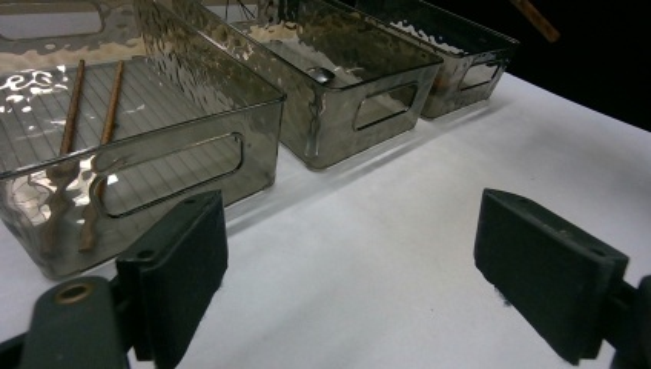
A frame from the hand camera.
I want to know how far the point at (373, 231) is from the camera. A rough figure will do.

about 24 cm

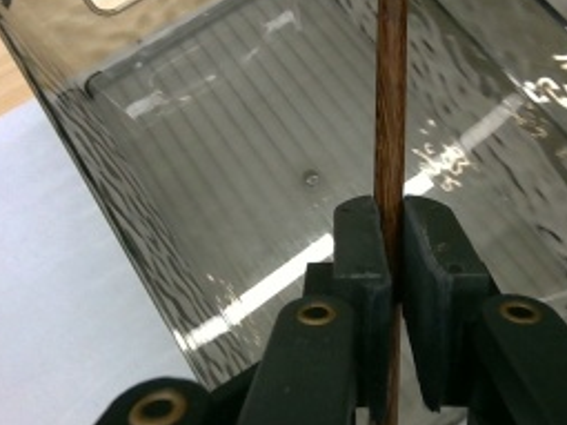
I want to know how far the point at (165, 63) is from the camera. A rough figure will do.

about 29 cm

